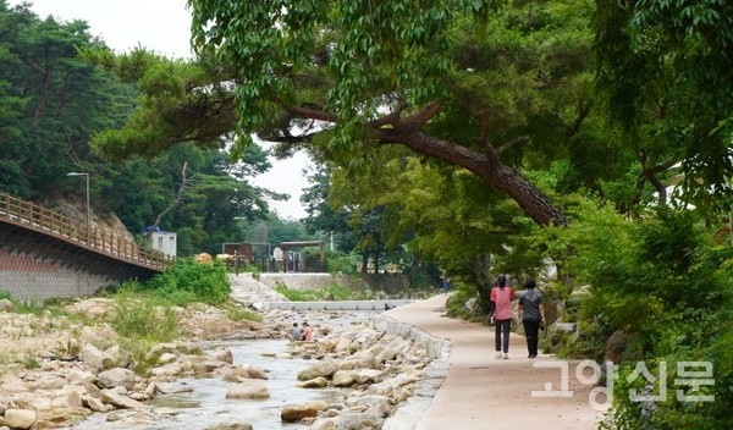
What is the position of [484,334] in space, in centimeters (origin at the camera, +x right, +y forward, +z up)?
(269, 2469, -271)

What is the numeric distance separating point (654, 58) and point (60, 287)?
40318mm

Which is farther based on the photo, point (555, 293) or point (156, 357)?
point (156, 357)

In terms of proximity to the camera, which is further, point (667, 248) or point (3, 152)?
point (3, 152)

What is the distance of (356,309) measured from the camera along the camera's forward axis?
196 feet

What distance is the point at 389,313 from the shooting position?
3862 cm

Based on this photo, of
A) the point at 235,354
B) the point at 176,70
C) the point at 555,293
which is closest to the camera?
the point at 176,70

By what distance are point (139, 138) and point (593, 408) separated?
404 inches

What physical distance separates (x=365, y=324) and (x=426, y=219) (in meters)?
14.5

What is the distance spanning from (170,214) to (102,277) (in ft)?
66.7

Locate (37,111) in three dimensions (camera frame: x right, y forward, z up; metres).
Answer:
(-16.85, 55.44, 5.28)

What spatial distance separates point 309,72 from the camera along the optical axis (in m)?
17.7

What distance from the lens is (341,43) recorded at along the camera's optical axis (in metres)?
8.45

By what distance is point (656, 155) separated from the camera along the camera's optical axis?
10109 millimetres

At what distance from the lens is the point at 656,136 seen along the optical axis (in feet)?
31.8

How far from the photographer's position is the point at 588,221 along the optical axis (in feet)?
40.9

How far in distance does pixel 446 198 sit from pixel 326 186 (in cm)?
5295

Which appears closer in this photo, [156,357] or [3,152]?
[156,357]

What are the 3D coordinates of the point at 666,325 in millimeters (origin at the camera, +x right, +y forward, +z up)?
(2683, 9688, -989)

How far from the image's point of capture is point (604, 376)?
12.9 m

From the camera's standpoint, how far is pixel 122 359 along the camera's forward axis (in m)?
23.9

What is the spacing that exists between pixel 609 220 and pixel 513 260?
35.3 ft

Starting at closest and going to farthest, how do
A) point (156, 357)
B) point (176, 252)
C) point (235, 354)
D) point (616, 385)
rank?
point (616, 385), point (156, 357), point (235, 354), point (176, 252)
